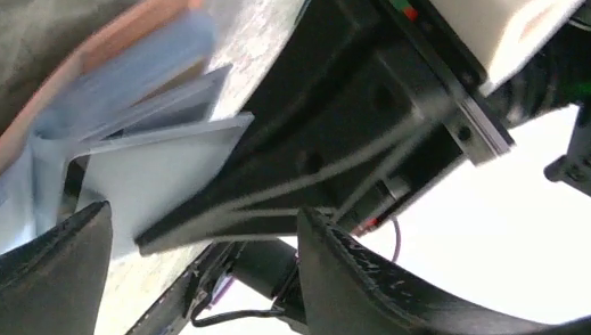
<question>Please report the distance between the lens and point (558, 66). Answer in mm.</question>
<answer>204 millimeters</answer>
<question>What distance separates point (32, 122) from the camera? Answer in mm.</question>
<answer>134 millimeters</answer>
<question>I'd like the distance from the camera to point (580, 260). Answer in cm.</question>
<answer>71.9 centimeters</answer>
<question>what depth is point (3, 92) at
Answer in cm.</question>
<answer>12.3 centimeters</answer>
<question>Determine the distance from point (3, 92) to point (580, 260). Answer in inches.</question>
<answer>30.0 inches</answer>
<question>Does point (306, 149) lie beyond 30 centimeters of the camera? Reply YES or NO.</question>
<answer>NO</answer>
